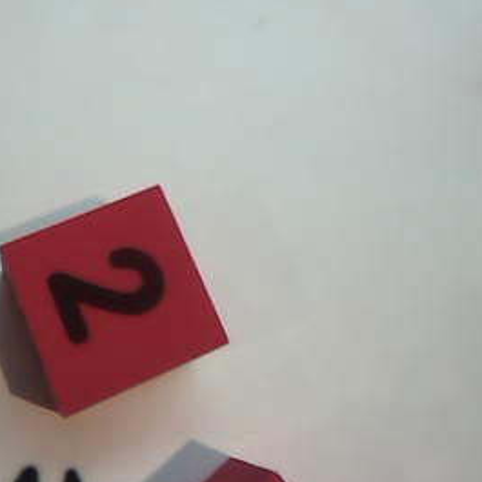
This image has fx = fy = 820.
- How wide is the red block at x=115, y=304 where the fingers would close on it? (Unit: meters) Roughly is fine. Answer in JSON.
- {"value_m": 0.05}
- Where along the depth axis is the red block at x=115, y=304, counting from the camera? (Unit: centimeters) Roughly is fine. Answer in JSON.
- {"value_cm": 23}
